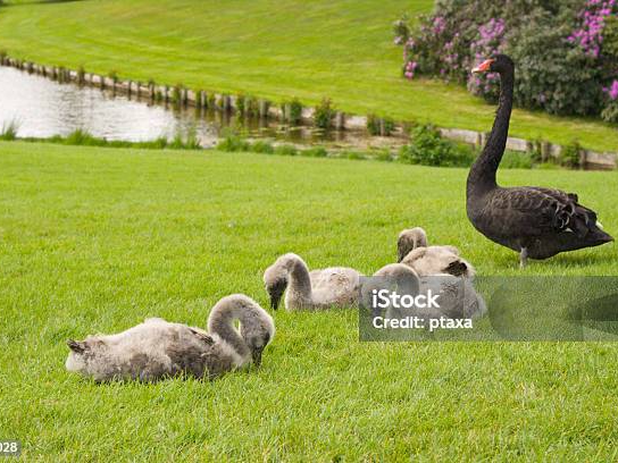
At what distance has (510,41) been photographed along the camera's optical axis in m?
31.1

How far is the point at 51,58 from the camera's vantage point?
177 ft

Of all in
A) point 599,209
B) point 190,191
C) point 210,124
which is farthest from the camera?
point 210,124

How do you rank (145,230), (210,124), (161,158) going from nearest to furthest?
(145,230), (161,158), (210,124)

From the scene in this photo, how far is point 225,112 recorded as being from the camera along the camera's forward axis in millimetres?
35975

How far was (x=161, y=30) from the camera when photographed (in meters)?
61.3

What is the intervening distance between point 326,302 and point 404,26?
36899 mm

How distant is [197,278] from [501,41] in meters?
28.2

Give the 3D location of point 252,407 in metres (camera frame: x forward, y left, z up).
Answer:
(3.88, 0.28, -0.87)

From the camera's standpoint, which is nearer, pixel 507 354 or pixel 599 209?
pixel 507 354

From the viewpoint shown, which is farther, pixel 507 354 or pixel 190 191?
pixel 190 191

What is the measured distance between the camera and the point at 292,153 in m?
23.4

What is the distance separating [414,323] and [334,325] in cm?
54

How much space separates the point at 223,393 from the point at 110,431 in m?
0.69

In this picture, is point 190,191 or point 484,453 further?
point 190,191

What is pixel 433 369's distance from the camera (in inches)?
174

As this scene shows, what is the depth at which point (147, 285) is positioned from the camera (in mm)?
6320

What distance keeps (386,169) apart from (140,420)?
48.2ft

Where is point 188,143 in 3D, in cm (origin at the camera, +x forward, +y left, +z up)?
(2362, 365, 265)

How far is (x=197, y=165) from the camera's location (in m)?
16.9

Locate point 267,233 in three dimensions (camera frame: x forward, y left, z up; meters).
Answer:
(8.77, 0.46, -0.02)

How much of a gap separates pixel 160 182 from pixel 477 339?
961cm

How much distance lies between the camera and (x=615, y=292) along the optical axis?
600 centimetres
